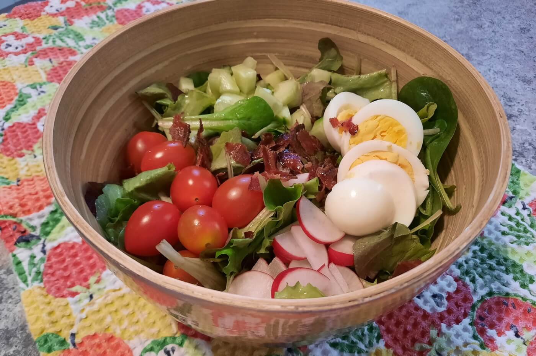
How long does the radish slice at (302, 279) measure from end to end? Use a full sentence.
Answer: At its longest, the radish slice at (302, 279) measures roughly 26 mm.
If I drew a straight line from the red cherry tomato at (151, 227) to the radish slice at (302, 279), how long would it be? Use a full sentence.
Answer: The red cherry tomato at (151, 227) and the radish slice at (302, 279) sit about 78 mm from each other.
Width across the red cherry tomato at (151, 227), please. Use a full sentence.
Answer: Width-wise, the red cherry tomato at (151, 227) comes in at 24 mm.
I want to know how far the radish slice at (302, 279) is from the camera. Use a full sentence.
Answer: In camera coordinates, the radish slice at (302, 279) has a depth of 263 mm.
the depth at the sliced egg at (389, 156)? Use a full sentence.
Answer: The estimated depth of the sliced egg at (389, 156) from the camera is 302 mm.
